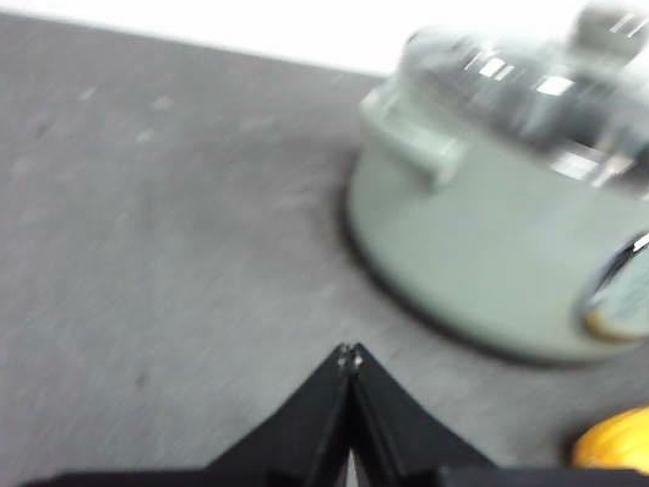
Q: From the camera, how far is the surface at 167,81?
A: 23.4in
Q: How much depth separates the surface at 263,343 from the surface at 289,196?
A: 5.6in
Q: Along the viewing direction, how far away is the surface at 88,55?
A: 23.6in
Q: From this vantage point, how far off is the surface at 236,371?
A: 11.7in
